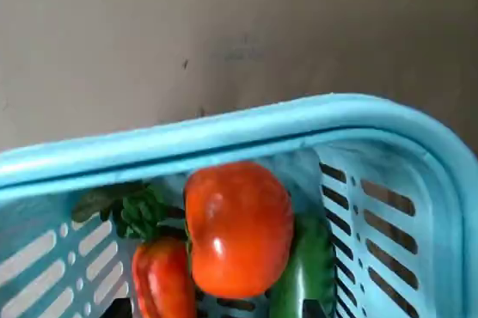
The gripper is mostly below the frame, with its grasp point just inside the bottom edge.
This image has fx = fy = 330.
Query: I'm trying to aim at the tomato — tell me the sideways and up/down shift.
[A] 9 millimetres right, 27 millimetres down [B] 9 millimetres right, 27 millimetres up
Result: [B] 9 millimetres right, 27 millimetres up
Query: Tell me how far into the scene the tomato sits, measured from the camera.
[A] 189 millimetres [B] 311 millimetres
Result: [A] 189 millimetres
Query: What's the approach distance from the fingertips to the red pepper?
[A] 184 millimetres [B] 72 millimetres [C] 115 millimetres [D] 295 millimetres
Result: [B] 72 millimetres
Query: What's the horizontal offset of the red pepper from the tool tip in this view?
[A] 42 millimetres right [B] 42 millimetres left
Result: [B] 42 millimetres left
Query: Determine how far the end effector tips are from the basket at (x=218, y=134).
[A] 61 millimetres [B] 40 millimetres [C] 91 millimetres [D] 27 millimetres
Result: [C] 91 millimetres
